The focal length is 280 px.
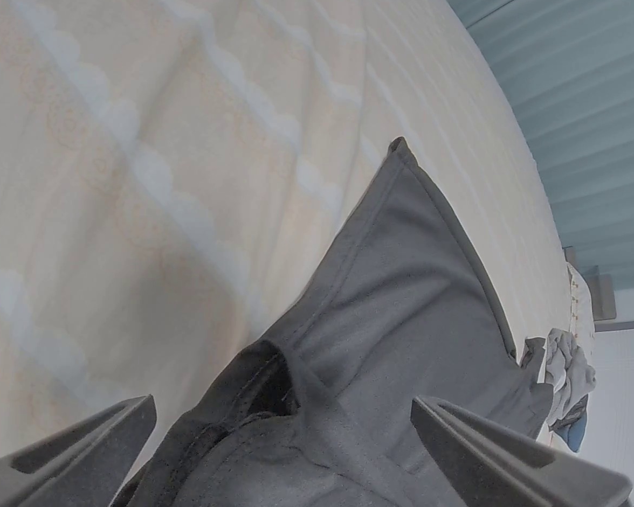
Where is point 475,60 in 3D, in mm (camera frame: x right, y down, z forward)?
(487, -581, 695)

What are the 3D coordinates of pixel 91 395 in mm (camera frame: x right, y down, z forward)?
(-81, 52, 75)

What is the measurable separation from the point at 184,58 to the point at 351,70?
0.457 ft

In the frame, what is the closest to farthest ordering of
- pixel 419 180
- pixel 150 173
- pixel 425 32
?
pixel 150 173 < pixel 419 180 < pixel 425 32

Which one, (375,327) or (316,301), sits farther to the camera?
(375,327)

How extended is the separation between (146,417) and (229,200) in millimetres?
98

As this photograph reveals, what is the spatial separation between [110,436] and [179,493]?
57 millimetres

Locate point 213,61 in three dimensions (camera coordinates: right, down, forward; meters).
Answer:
(-0.056, -0.110, 0.134)

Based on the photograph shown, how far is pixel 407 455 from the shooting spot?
16.6cm

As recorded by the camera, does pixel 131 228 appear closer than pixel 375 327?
Yes

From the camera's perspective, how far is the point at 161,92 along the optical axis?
112 mm

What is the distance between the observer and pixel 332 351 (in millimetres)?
142

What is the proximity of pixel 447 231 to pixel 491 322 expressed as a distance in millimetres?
136

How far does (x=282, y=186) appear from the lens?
148 millimetres

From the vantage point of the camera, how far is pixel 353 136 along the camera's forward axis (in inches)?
7.46

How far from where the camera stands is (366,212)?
18.6cm

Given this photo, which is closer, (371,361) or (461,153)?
(371,361)

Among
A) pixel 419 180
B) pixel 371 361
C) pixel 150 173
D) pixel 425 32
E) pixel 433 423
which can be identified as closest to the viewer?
pixel 433 423

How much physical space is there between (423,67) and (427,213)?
251 millimetres

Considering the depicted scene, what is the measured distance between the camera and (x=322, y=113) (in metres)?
0.18

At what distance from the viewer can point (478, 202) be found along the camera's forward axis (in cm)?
34.3

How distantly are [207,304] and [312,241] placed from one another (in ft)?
0.22

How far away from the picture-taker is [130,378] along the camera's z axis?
0.281 ft
